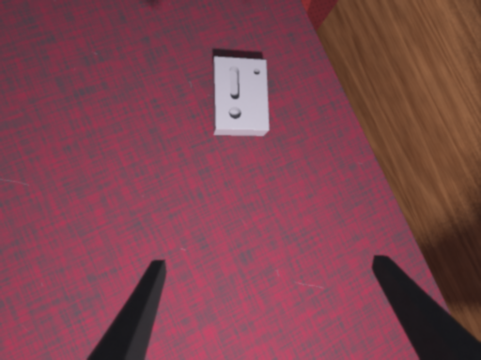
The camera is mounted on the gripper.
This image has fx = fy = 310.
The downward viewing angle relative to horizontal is 77°.
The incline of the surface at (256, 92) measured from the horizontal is 0°.
